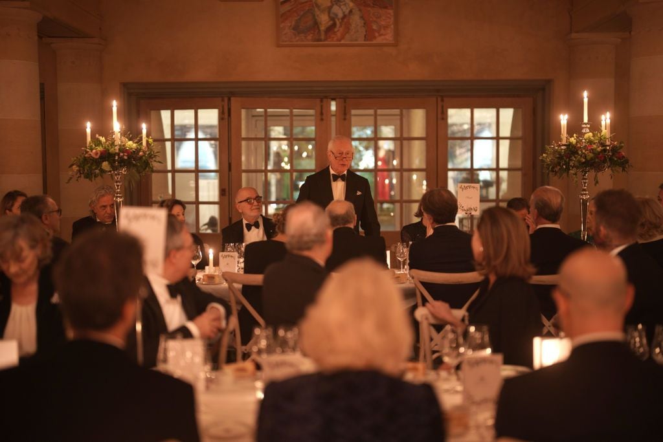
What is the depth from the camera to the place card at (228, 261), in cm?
631.2
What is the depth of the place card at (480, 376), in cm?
277.7
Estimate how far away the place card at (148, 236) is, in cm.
288.1
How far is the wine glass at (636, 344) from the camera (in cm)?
321.7
